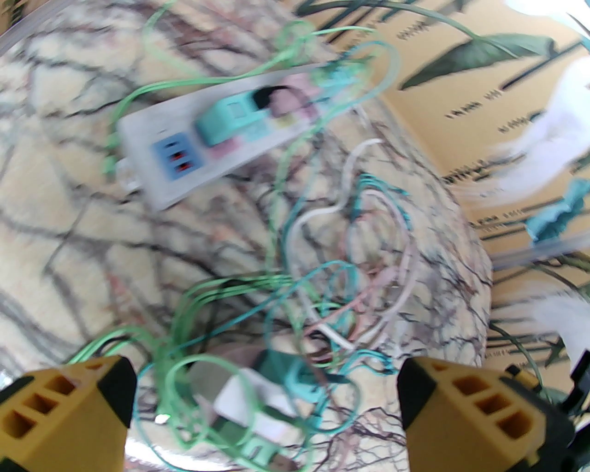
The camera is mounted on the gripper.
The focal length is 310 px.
Is the power strip at (x=168, y=161) closest to the left or right edge of the photo?
Left.
Which direction word would guide someone correctly about where the power strip at (x=168, y=161) is relative to the small pink socket cube at (x=286, y=102), left or right?
Left.
